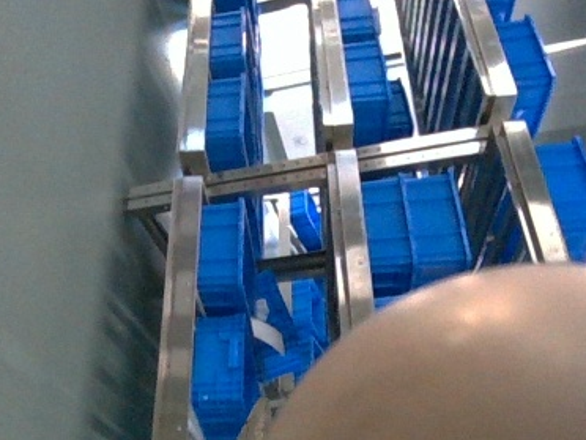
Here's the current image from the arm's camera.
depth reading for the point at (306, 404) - 0.075 m
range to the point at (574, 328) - 0.070 m
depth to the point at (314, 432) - 0.071 m
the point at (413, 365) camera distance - 0.070 m
